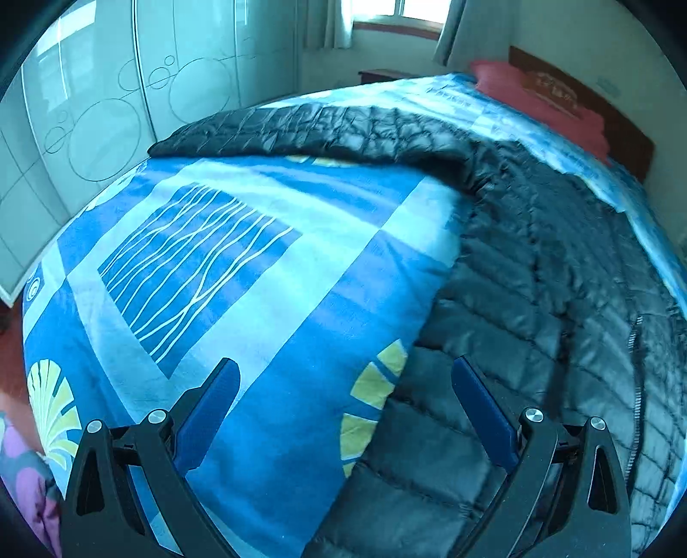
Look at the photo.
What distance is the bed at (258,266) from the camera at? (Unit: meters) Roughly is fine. 0.18m
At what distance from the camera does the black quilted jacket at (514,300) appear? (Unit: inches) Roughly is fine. 6in
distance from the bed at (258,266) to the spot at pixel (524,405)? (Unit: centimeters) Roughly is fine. 20cm
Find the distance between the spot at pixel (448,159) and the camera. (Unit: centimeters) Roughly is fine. 24cm
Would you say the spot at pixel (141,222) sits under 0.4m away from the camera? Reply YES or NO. YES
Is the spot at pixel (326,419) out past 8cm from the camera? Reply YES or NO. YES
